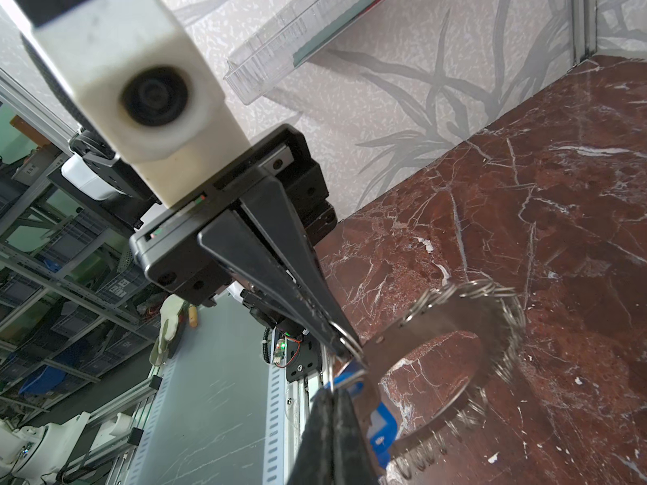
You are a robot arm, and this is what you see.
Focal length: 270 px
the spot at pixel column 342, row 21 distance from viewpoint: 0.464 m.
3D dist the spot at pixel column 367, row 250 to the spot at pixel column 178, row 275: 0.479 m.
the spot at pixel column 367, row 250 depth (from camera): 0.582 m.
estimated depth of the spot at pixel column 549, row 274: 0.347 m.
